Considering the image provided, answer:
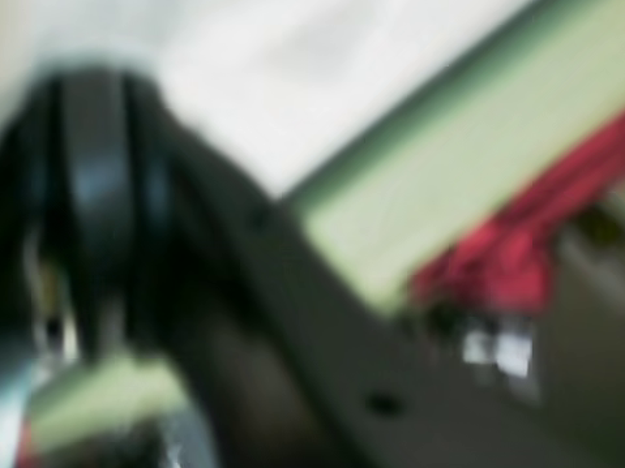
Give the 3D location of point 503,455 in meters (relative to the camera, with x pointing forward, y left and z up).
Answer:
(0.061, -0.013, -0.016)

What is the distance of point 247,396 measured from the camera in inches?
3.09

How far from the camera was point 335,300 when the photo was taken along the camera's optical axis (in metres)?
0.07

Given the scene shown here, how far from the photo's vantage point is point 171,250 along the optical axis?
0.310ft

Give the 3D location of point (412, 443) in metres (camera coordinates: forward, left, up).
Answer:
(0.060, -0.007, -0.016)

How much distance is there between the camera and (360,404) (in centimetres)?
6.3

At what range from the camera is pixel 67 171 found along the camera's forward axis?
9.0cm

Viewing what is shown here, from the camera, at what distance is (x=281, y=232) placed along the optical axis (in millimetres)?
83

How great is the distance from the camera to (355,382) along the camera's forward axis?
65 mm

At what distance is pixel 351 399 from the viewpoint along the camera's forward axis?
63mm

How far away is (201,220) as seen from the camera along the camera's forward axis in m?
0.09
